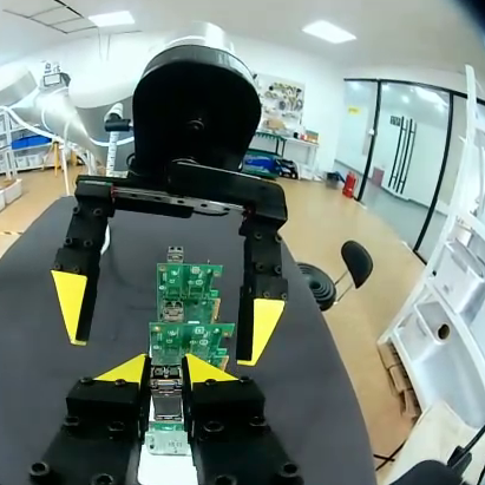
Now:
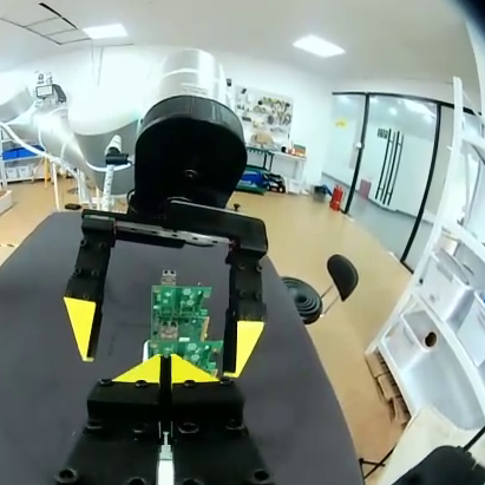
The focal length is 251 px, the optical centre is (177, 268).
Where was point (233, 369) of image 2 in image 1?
[248, 357]
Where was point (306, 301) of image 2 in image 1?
[320, 288]
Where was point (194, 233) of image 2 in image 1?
[202, 198]
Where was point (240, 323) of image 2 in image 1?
[257, 302]
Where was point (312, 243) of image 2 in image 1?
[325, 229]
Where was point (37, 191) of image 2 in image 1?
[47, 179]
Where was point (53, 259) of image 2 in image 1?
[60, 242]
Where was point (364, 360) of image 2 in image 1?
[376, 350]
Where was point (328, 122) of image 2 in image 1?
[340, 108]
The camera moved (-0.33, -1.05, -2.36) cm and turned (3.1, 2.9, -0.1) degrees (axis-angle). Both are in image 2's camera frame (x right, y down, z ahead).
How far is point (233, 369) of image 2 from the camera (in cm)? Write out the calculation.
Same point in image 1: (248, 357)
Lens distortion: too large to triangulate
Depth by eye: about 15.2 cm
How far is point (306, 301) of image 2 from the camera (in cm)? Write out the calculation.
Same point in image 1: (320, 288)
Lens distortion: too large to triangulate
Depth by eye: about 109.4 cm
